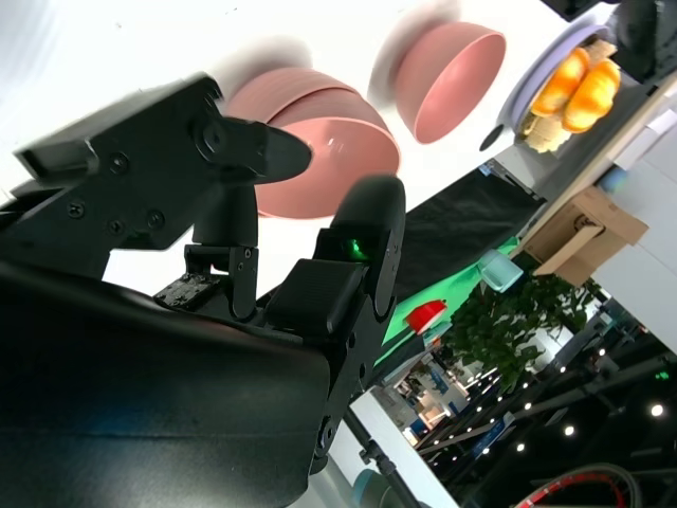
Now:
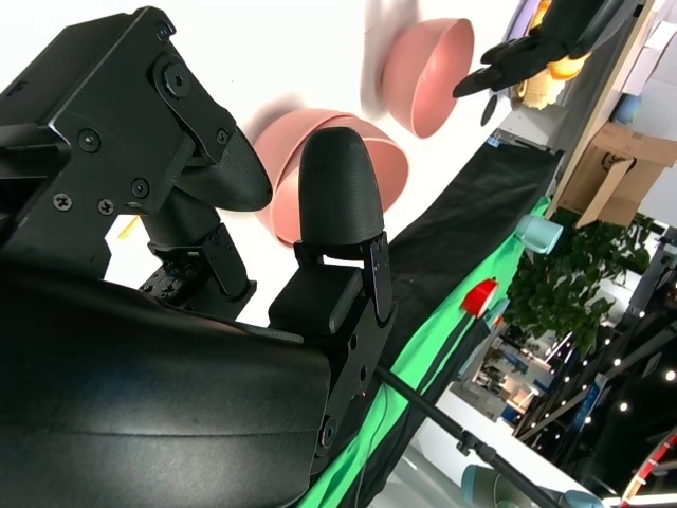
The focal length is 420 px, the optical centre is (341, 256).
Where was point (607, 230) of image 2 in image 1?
[558, 284]
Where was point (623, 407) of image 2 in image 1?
[520, 448]
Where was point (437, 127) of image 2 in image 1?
[438, 137]
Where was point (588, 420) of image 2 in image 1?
[486, 451]
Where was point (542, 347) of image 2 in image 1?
[466, 374]
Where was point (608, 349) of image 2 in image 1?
[524, 392]
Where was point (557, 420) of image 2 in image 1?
[459, 444]
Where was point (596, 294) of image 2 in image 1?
[529, 340]
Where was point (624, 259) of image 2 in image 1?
[564, 316]
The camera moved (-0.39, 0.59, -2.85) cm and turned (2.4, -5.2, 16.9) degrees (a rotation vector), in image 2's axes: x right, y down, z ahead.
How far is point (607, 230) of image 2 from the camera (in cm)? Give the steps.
Same point in image 1: (558, 284)
Lens distortion: small
With the camera's turn undone = (558, 284) rotated by (-2.4, 5.2, -16.9) degrees = (610, 230)
Parallax in x = 610 - 607 = 3 px, too small to triangulate
Depth by eye ≈ 360.5 cm
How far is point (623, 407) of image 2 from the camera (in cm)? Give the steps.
Same point in image 1: (520, 448)
Lens distortion: small
With the camera's turn undone = (520, 448) rotated by (-2.4, 5.2, -16.9) degrees = (626, 409)
Parallax in x = 626 - 623 = 3 px, too small to triangulate
Depth by eye ≈ 544.9 cm
